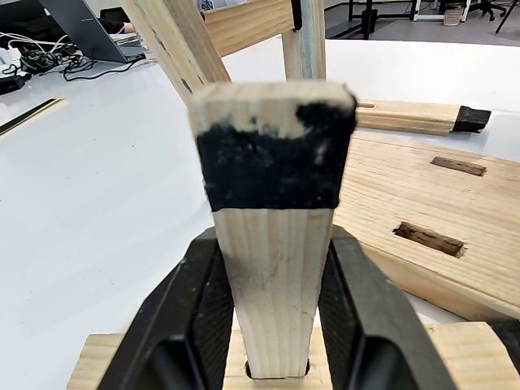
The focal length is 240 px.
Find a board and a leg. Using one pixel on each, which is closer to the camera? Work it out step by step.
Board: pixel (435, 223), depth ≈ 16.1 cm
Leg: pixel (171, 24), depth ≈ 11.5 cm
Depths: 11.5 < 16.1
Closer: leg
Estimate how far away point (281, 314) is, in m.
0.083
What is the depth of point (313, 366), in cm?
11.1
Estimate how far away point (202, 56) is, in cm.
12.8
